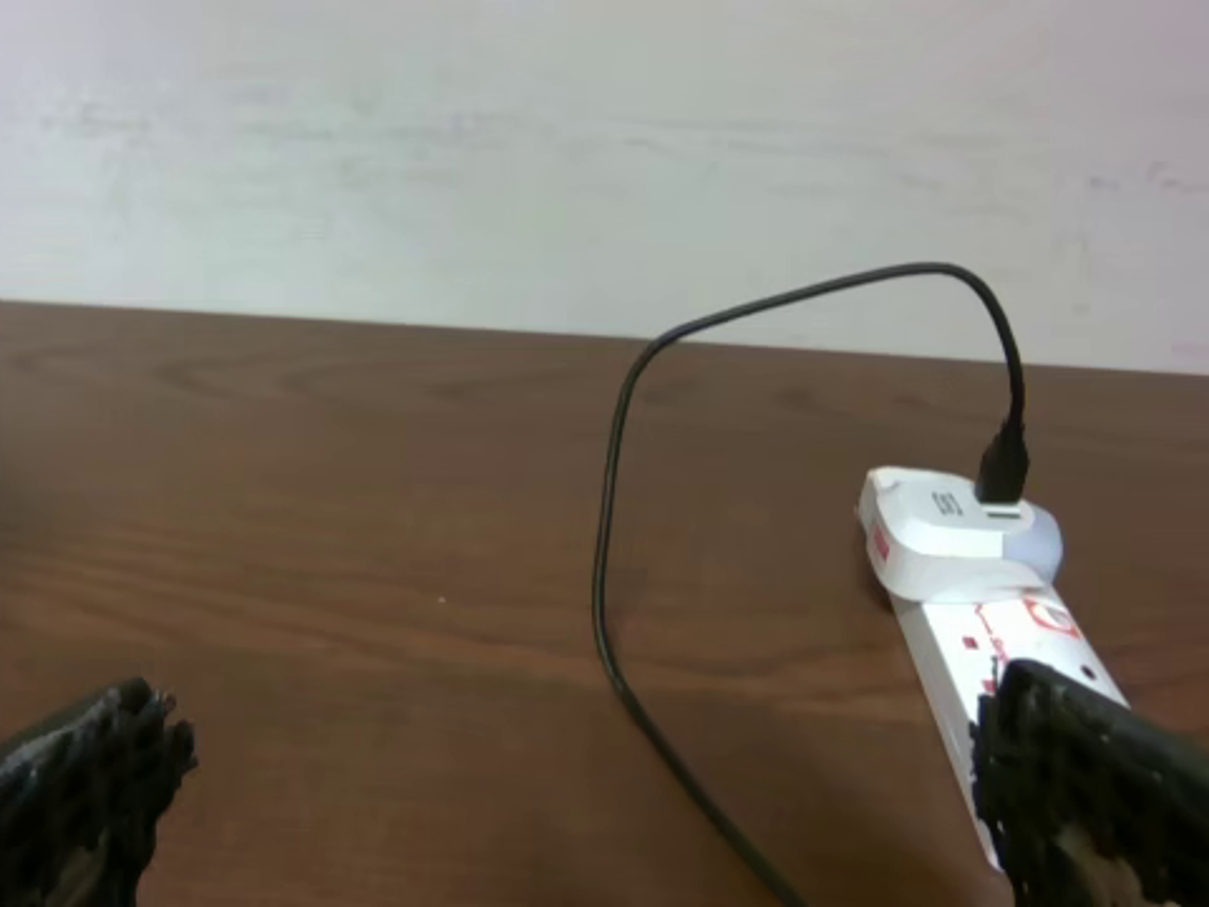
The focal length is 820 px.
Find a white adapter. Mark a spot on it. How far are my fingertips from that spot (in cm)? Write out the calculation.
Where the fingertips would meet: at (557, 749), depth ≈ 9.5 cm
White adapter: at (965, 555), depth ≈ 32.7 cm
Forward = object depth - fingertip depth = 32.7 - 9.5 = 23.2 cm
Right of the fingertips ≈ 16.4 cm
Down from the fingertips ≈ 0.8 cm
Total distance = √(forward² + right² + down²) = √(23.2² + 16.4² + 0.8²) = 28.4 cm
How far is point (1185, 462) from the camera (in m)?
0.470
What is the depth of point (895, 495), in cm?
35.8
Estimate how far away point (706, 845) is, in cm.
26.5
